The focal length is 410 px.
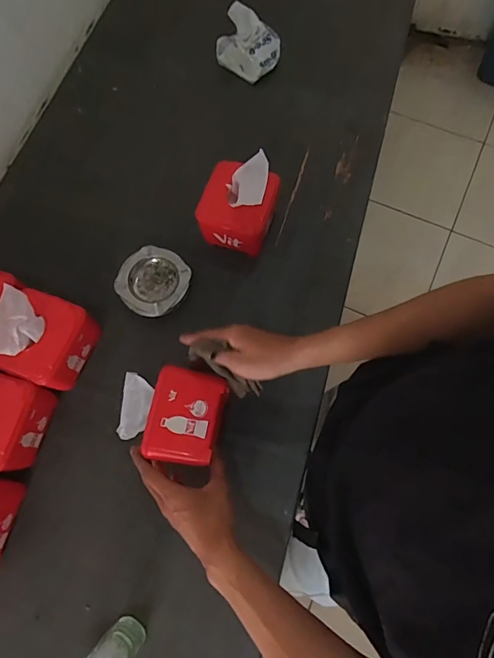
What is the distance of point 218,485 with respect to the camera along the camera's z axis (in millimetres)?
524

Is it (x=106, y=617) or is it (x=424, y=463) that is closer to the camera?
(x=424, y=463)

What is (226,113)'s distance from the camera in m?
0.955

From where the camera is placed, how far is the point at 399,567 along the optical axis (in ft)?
0.977

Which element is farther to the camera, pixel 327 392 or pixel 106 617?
pixel 327 392

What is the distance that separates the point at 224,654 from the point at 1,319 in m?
0.537

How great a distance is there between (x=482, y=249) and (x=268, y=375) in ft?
4.683

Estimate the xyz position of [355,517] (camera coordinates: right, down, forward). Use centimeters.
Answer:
(10.1, 17.3, 37.3)

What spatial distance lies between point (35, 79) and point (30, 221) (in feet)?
1.003

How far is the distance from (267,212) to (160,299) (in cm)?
23.5

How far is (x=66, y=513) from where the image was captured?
631 millimetres

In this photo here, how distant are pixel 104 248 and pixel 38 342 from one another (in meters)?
0.345

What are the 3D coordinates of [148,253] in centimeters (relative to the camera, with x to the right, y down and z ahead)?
(-16.9, -13.1, 70.8)

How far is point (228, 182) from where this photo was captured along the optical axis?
68.1cm

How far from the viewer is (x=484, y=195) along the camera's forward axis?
4.963 feet

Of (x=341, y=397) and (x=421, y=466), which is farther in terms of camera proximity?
(x=341, y=397)

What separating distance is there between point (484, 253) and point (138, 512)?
1.542 m

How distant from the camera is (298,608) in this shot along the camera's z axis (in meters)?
0.410

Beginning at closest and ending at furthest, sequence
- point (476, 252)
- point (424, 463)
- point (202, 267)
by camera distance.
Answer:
point (424, 463)
point (202, 267)
point (476, 252)

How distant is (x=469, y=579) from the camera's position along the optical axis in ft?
0.751

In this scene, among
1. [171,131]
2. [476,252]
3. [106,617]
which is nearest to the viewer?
[106,617]

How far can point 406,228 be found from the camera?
1.565 metres

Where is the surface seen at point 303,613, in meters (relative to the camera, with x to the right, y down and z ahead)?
(0.056, 0.282, 0.406)
